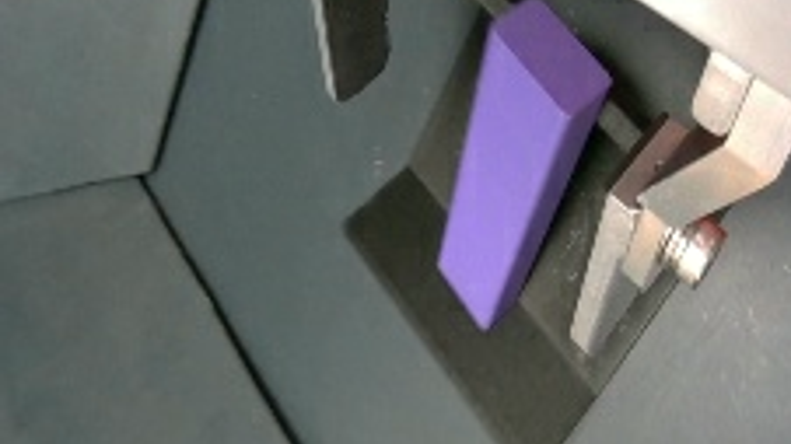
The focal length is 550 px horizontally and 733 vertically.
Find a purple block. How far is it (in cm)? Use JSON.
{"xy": [540, 92], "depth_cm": 15.1}
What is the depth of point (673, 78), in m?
0.206
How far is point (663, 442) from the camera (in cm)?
22.0
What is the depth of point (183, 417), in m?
0.331
